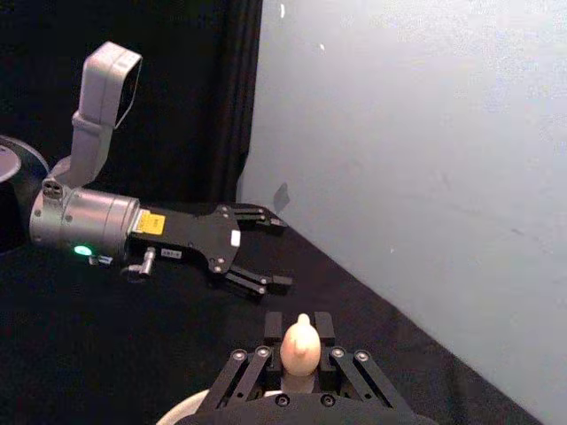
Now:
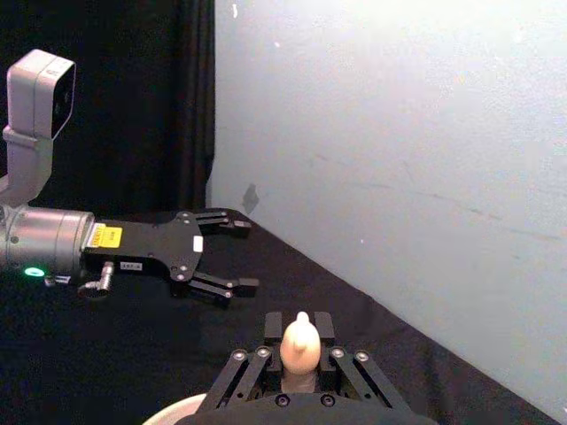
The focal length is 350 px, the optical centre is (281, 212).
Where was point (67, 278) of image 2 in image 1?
[109, 259]
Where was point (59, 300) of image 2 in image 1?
[98, 279]
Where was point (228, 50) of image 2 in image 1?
[271, 49]
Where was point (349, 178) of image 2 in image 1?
[384, 186]
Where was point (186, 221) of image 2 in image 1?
[225, 215]
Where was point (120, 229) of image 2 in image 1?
[163, 217]
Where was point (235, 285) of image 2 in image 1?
[268, 282]
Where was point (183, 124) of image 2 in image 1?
[221, 119]
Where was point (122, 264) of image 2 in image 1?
[163, 251]
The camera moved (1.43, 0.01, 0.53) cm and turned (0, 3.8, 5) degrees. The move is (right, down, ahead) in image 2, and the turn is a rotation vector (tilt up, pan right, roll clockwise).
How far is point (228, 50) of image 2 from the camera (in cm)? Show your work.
In image 1: (271, 49)
Lens distortion: small
Corrected for the turn = (271, 49) rotated by (0, -3.8, -5) degrees = (233, 51)
Parallax in x = 233 - 228 = 5 px, too small to triangulate
Depth by eye ~ 82.6 cm
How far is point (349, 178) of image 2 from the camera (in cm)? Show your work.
In image 1: (384, 186)
Lens distortion: small
Corrected for the turn = (384, 186) rotated by (0, -3.8, -5) degrees = (357, 179)
Parallax in x = 357 - 349 = 8 px, too small to triangulate
Depth by eye ~ 55.0 cm
